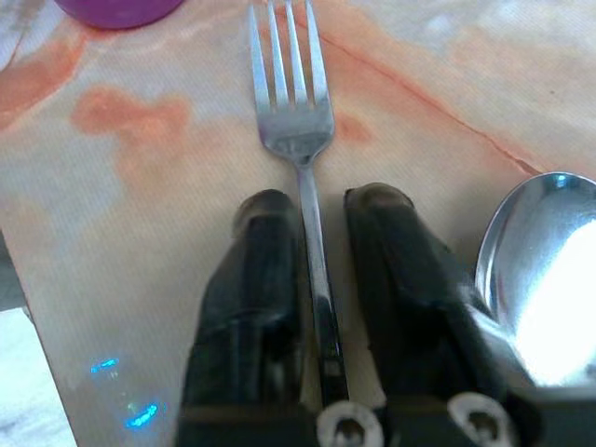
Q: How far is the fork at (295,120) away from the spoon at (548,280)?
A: 78 mm.
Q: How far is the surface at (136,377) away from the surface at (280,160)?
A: 68 mm.
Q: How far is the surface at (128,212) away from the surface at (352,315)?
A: 69 mm.
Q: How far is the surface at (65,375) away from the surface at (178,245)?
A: 40 mm.
